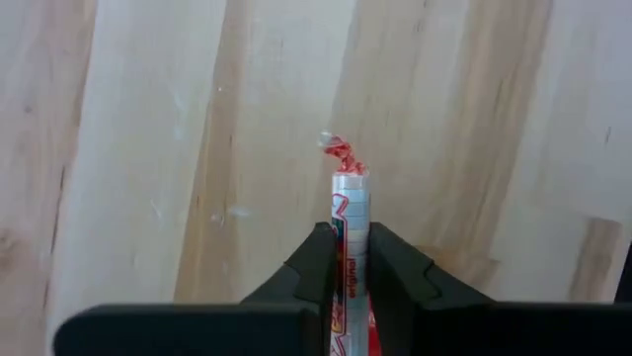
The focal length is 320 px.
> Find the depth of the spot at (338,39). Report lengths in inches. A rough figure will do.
5
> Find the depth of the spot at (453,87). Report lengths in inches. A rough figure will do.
5
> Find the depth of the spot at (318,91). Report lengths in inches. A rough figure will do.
5
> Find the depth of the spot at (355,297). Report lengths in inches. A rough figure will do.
4
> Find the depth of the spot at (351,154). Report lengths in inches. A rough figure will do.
5
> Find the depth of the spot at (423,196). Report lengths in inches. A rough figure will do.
5
